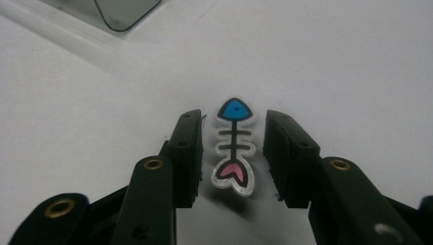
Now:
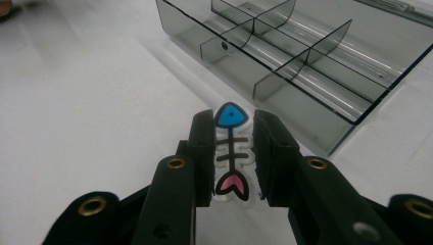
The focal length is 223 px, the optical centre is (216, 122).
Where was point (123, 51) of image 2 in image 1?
out of view
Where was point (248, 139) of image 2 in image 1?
moved
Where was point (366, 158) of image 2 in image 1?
[159, 28]
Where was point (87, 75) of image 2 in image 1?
out of view
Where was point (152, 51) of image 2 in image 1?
out of view
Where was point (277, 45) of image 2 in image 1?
out of view
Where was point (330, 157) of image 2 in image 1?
[127, 34]
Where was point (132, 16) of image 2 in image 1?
out of view
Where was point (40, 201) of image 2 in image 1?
out of view
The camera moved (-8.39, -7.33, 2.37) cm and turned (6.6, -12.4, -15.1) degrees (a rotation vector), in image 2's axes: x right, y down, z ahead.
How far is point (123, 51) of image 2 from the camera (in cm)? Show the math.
Match in image 1: out of view, so can't triangulate
Depth ≈ 21.3 cm
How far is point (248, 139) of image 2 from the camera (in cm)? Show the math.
Match in image 1: it moved, so can't triangulate
Depth ≈ 9.0 cm
